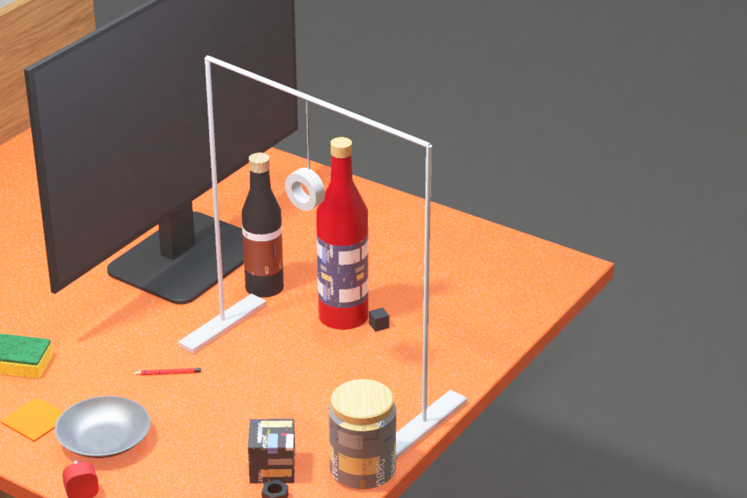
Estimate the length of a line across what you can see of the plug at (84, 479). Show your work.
Real span ≈ 4.4 cm
Endpoints: (63, 479), (97, 479)
Span in pixels = 97 - 63 = 34 px
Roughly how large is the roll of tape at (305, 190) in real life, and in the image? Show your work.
Real span ≈ 5.4 cm
Endpoints: (294, 172), (315, 206)
Span in pixels = √((315 - 294)² + (206 - 172)²) = 40 px
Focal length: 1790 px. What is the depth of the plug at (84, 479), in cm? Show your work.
Depth = focal length · real span / span in pixels = 1790 · 4.4 / 34 = 231.6 cm
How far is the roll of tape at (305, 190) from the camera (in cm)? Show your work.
Depth = focal length · real span / span in pixels = 1790 · 5.4 / 40 = 241.7 cm
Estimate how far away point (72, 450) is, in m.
2.407
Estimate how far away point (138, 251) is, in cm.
284.6
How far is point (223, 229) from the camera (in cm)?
290.1
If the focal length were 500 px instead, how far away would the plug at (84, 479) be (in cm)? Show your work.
Depth = focal length · real span / span in pixels = 500 · 4.4 / 34 = 64.7 cm
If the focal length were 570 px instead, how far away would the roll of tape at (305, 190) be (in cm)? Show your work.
Depth = focal length · real span / span in pixels = 570 · 5.4 / 40 = 77.0 cm
